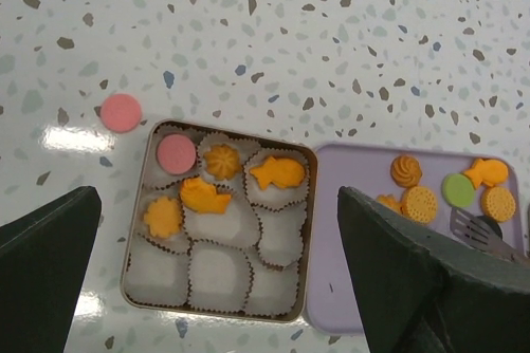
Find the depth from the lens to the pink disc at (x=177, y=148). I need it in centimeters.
45 centimeters

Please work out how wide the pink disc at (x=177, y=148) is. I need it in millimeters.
42 millimeters

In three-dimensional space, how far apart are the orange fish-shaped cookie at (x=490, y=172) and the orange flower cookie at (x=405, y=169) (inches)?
5 inches

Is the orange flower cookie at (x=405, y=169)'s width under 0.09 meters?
Yes

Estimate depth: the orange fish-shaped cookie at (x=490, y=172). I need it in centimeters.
54 centimeters

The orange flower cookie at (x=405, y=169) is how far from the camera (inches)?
20 inches

